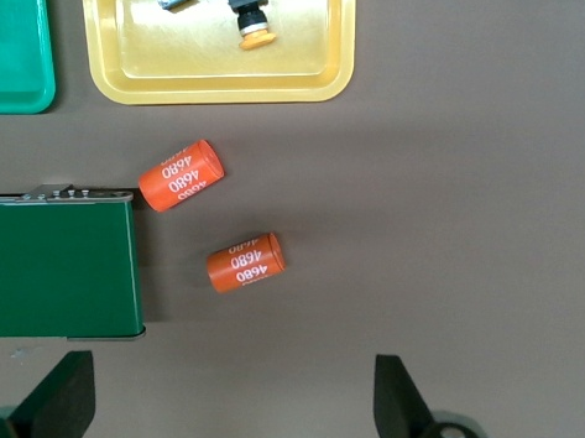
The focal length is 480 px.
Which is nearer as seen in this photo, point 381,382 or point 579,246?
point 381,382

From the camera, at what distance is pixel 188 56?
491 millimetres

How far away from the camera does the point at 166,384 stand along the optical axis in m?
0.614

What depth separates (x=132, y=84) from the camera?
48.7 centimetres

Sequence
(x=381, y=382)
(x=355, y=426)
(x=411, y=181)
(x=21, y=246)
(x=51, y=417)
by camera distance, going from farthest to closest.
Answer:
(x=355, y=426), (x=411, y=181), (x=21, y=246), (x=381, y=382), (x=51, y=417)

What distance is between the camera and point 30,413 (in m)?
0.114

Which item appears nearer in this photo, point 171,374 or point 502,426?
point 171,374

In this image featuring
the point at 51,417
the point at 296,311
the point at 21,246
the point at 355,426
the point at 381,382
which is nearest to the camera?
the point at 51,417

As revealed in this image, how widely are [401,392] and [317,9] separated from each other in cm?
43.8

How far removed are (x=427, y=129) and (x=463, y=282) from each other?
19.2cm

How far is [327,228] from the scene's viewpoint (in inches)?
21.89

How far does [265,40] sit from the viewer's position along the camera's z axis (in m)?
0.469

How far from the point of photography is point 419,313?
0.595 metres

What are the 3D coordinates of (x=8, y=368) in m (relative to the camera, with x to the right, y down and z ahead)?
(-0.362, 0.190, 0.599)

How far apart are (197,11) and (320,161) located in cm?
20.5

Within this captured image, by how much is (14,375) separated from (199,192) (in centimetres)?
34.7

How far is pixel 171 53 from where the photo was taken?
489mm

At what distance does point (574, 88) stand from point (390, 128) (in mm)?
200

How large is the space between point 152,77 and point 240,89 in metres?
0.098

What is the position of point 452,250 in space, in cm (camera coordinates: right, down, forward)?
(18.6, 3.6, 57.0)

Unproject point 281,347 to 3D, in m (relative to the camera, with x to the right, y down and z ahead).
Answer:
(-0.015, 0.158, 0.603)

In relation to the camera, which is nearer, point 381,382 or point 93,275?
point 381,382

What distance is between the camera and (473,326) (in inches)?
23.77
